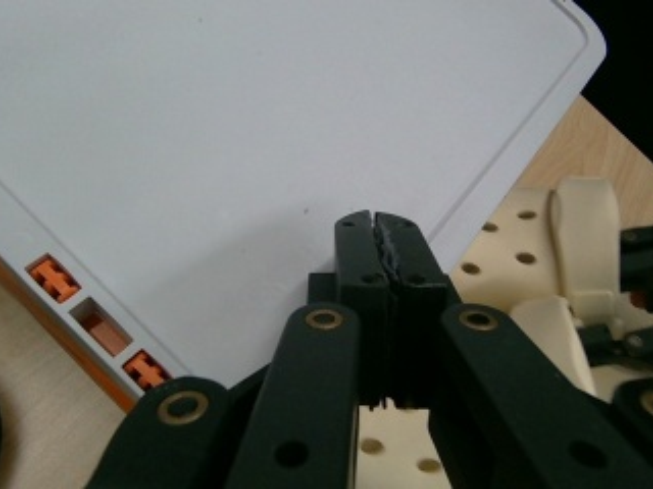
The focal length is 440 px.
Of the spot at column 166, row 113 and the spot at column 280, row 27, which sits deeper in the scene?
Looks like the spot at column 280, row 27.
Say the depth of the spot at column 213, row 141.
117 mm or so.
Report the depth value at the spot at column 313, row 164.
Close to 122 mm.
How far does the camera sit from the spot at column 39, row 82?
Estimated at 110 mm.
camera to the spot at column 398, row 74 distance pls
Close to 146 mm.
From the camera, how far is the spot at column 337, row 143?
Roughly 127 mm from the viewpoint.
